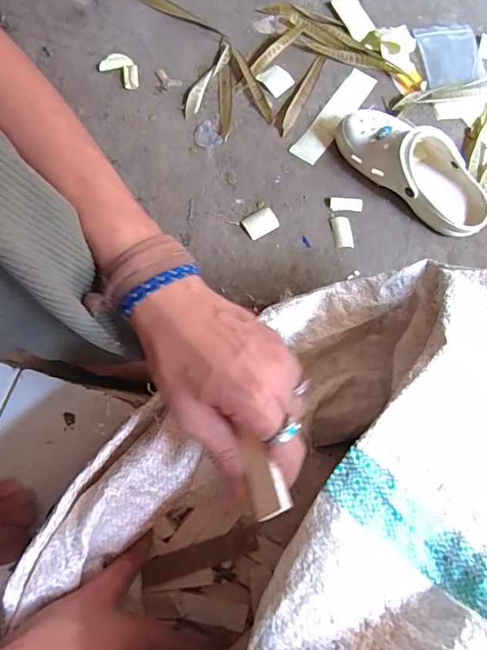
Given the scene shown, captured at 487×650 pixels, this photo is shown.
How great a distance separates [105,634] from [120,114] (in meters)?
0.625

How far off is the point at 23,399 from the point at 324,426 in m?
0.280

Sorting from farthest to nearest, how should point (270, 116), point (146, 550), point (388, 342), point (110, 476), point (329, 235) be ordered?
point (270, 116), point (329, 235), point (388, 342), point (146, 550), point (110, 476)

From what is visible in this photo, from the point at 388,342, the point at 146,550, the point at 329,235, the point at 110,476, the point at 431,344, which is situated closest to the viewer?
the point at 431,344

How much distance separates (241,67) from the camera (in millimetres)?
698

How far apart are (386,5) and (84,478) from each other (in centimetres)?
80.1

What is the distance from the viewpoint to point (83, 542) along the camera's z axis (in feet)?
1.139

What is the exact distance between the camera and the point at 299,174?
64.6 cm

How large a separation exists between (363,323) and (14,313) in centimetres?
28.5

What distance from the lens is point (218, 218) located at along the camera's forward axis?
630 mm

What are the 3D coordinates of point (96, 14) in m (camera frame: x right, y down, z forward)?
(-0.235, -0.507, 0.740)

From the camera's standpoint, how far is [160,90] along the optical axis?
0.701 meters

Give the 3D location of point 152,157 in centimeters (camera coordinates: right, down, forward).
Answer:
(-12.6, -24.0, 65.6)

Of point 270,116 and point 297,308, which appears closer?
point 297,308

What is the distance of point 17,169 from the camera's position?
0.212 metres

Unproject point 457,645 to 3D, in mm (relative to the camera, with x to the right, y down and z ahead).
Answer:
(113, 166, 247)

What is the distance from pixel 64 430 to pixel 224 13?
2.211 feet

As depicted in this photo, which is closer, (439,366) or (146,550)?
(439,366)

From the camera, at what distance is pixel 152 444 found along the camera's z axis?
13.82 inches

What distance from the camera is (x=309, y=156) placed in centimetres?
65.5

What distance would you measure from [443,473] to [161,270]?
21.7cm

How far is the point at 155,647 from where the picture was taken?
13.19 inches

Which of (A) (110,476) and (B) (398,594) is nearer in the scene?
(B) (398,594)
